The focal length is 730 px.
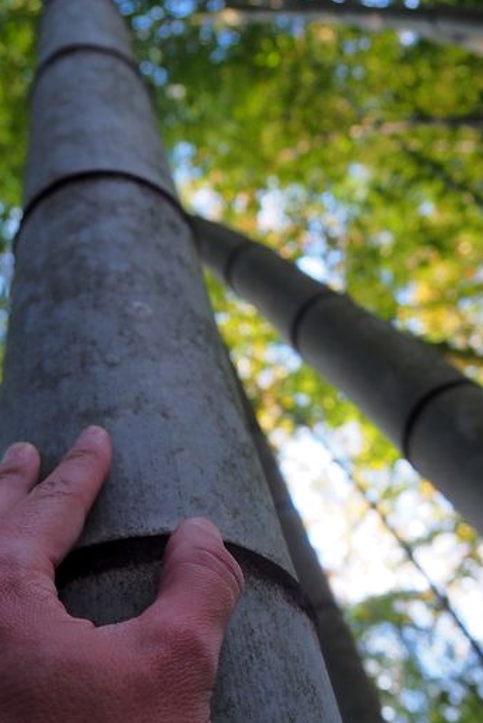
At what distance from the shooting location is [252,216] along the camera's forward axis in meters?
8.39

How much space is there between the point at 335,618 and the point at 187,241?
1.40 metres

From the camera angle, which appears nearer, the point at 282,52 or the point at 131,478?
the point at 131,478

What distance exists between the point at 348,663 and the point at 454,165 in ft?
23.3

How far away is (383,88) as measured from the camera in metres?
8.16

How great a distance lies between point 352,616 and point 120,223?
27.4ft

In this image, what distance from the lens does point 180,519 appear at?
2.49ft

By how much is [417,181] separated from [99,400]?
6622mm

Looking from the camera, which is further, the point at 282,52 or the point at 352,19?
the point at 282,52

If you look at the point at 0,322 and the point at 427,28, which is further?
the point at 0,322

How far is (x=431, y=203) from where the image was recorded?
8.38 metres

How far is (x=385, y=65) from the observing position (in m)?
8.22

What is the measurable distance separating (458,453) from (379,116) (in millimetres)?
6990

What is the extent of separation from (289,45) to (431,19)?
3126 millimetres

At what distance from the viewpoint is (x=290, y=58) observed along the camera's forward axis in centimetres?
809

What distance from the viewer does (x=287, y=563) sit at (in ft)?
2.78

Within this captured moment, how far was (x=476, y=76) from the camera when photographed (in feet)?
24.9

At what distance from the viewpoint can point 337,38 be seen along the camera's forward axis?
825cm

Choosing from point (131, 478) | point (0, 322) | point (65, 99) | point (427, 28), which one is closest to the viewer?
point (131, 478)

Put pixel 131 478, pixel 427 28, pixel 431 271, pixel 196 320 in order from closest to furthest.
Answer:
pixel 131 478
pixel 196 320
pixel 427 28
pixel 431 271

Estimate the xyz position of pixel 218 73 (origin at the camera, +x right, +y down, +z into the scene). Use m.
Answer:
(-0.21, -2.64, 6.99)

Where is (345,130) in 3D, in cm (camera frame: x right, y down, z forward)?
(108, -238, 781)

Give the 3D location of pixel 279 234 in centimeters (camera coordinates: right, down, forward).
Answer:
(43, -142, 841)
